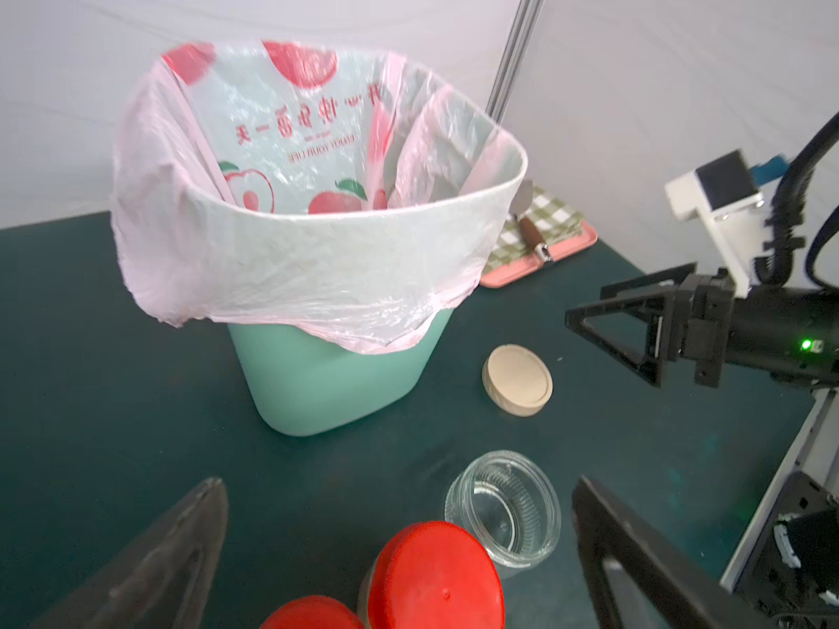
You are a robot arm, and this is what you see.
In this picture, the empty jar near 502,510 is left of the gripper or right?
Right.
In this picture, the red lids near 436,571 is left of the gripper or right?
Right.
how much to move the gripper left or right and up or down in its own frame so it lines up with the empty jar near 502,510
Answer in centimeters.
Right by 9.9 cm, down by 22.8 cm.
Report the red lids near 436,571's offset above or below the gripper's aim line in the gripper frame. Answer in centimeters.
Down by 11.3 cm.
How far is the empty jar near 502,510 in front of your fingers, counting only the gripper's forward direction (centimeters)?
15.3 cm.
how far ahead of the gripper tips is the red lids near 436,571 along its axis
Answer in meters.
0.043 m.
